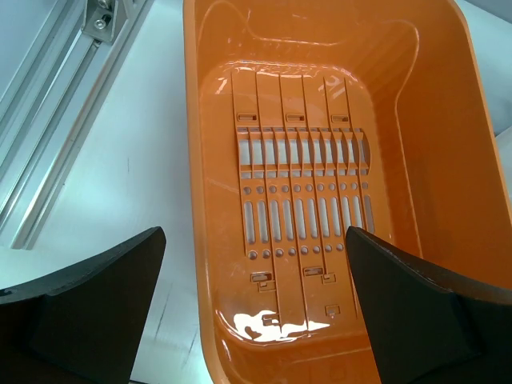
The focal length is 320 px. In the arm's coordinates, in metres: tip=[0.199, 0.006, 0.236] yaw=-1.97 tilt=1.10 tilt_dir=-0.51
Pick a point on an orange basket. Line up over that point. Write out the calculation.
Orange basket: at (204, 240)
Spot straight below the gripper: (217, 250)
Offset right in the image: about -0.021 m
Offset up in the image: about 0.000 m
Image right, in the arm's axes = (cos(yaw), sin(yaw)) = (cos(-1.97), sin(-1.97)) = (-0.389, -0.921)
Image up, in the arm's axes = (-sin(yaw), cos(yaw)) = (0.921, -0.389)
Move = offset right * image right + offset up * image up = -0.021 * (-0.389, -0.921) + 0.000 * (0.921, -0.389) = (0.008, 0.019) m
New position = tip + move = (0.199, 0.006) + (0.008, 0.019) = (0.207, 0.025) m
Distance to move = sqrt(0.008^2 + 0.019^2) = 0.021 m
Lined up before moving (within 0.02 m)? 0.021 >= 0.02, so no
